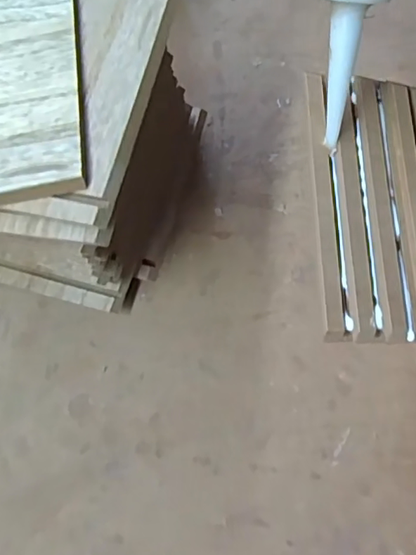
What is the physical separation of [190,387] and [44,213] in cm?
12.7

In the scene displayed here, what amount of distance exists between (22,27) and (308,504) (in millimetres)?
255

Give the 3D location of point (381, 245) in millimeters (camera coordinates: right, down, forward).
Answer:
(66, -12, 187)

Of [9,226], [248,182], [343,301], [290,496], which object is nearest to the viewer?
[343,301]

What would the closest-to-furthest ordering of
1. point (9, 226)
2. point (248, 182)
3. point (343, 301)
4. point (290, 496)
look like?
point (343, 301)
point (9, 226)
point (290, 496)
point (248, 182)

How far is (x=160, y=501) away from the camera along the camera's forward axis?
0.280m

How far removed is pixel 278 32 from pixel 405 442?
0.252 m

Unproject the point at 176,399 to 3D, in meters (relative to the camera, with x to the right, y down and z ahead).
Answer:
(-0.014, 0.058, 0.287)

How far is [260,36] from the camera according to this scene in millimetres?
311

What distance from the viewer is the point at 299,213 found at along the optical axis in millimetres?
292

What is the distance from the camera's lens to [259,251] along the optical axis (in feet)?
0.956

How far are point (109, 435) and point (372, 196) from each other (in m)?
0.182

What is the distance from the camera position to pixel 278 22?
0.310 metres

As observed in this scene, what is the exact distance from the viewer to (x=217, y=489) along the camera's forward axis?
0.275m

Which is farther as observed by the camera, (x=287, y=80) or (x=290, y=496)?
(x=287, y=80)

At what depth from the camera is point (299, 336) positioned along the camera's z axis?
11.06 inches

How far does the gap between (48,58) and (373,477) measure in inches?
9.61

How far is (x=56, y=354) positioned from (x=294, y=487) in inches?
5.44

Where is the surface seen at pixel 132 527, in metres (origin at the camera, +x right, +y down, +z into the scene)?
(-0.032, 0.111, 0.281)

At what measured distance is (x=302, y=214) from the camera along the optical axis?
0.957 feet

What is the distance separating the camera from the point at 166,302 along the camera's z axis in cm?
29.7

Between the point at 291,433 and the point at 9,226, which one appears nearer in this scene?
the point at 9,226

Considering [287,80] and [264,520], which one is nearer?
[264,520]
